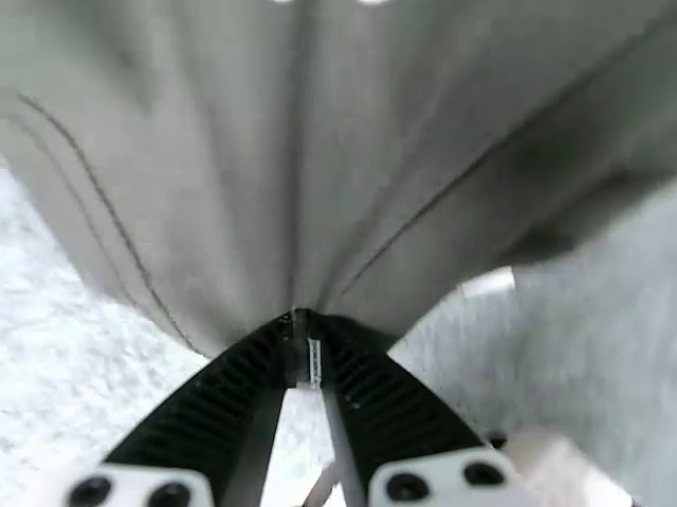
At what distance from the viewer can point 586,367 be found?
15.5 centimetres

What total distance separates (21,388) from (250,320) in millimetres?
81

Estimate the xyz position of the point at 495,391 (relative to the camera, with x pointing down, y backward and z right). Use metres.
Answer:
(0.047, -0.158, 0.056)

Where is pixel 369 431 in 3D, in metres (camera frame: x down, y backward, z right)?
(0.036, -0.096, 0.009)

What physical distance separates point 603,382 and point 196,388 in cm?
13.0

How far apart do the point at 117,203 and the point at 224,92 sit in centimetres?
4.9

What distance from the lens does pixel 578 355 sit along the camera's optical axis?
0.502 ft

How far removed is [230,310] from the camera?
161 millimetres

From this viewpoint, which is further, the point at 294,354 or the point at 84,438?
the point at 84,438

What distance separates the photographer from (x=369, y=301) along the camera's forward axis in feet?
0.512

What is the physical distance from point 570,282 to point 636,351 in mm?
34

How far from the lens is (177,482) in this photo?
80 millimetres

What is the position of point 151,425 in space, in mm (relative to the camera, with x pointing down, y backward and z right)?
(36, -97, -35)

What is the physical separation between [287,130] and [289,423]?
0.094m

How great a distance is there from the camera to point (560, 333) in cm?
15.0

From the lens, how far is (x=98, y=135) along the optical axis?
144mm

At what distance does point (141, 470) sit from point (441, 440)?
5.5 centimetres

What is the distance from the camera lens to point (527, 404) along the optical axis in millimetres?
160

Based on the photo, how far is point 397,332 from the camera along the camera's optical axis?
0.512 ft
